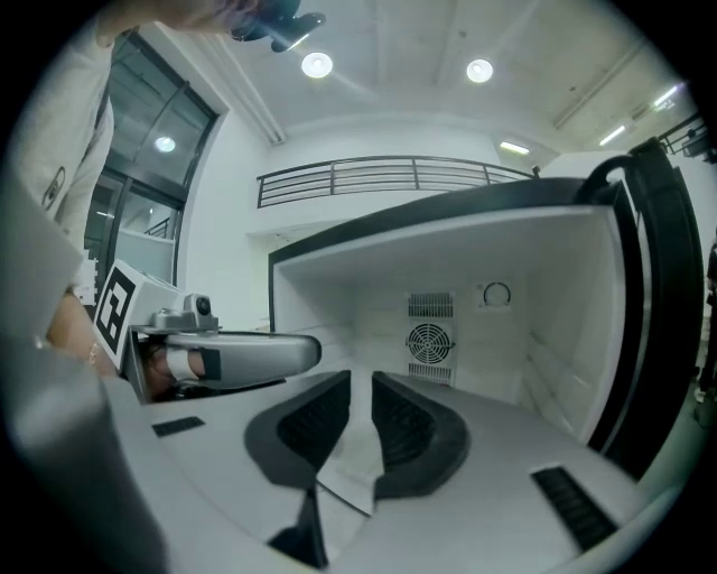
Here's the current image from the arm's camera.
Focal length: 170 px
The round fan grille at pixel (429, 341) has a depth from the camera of 1.0 ft.
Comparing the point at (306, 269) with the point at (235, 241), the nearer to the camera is the point at (306, 269).
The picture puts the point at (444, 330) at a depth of 0.9 ft.
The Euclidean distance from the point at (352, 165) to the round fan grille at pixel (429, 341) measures 11.5 ft.
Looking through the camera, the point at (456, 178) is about 8.7 ft away.
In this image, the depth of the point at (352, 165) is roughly 9.2 ft.
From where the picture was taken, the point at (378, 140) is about 9.2 ft away.
